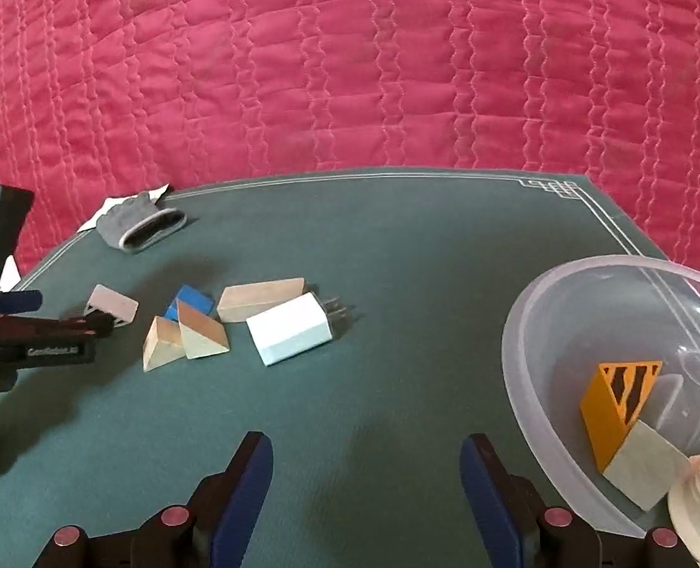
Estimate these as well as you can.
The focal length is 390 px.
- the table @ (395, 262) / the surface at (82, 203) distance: 658 millimetres
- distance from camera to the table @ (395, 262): 307 millimetres
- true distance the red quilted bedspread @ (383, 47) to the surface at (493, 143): 204 millimetres
